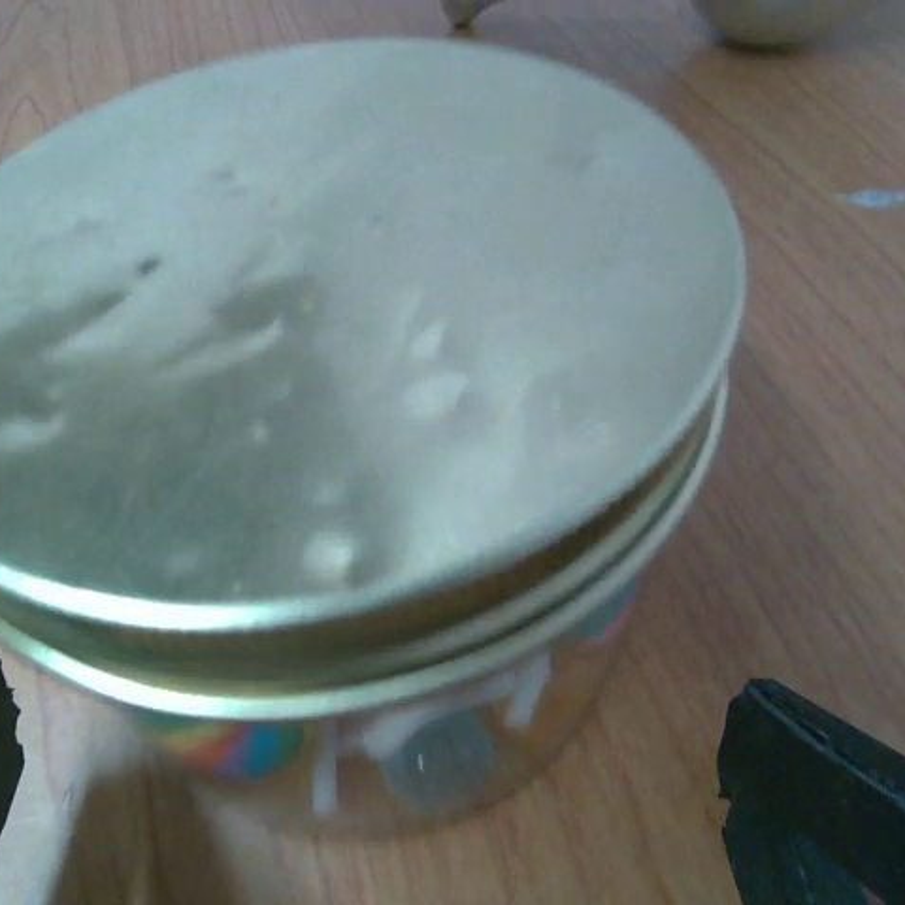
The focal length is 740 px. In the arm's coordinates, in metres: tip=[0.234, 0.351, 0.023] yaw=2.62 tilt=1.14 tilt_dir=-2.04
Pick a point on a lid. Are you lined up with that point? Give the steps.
Lid: pixel (315, 329)
Going straight down, the gripper lands at: (373, 712)
Offset right in the picture ≈ 0.002 m
Offset up in the picture ≈ 0.013 m
Picture right, in the arm's axes = (cos(yaw), sin(yaw)) = (cos(2.62), sin(2.62)) = (-0.867, 0.498)
Picture up, in the arm's axes = (-sin(yaw), cos(yaw)) = (-0.498, -0.867)
Move = offset right * picture right + offset up * picture up = 0.002 * (-0.867, 0.498) + 0.013 * (-0.498, -0.867) = (-0.008, -0.010) m
New position = tip + move = (0.234, 0.351) + (-0.008, -0.010) = (0.226, 0.341) m
Distance to move = sqrt((-0.008)^2 + (-0.010)^2) = 0.013 m
Lined up (within 0.02 m)? 0.013 < 0.02, so yes
